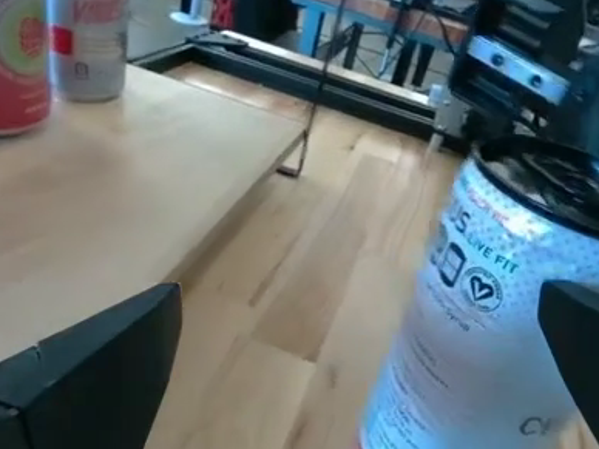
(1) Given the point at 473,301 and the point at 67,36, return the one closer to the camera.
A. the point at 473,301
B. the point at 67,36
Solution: A.
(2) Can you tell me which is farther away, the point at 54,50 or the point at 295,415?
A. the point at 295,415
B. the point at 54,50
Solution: B.
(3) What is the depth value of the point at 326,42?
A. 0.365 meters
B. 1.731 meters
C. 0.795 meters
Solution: B.
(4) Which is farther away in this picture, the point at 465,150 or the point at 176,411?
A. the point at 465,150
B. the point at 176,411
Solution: A.
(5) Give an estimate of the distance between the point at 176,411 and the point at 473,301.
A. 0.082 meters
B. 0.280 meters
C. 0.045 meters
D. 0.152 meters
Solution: D.
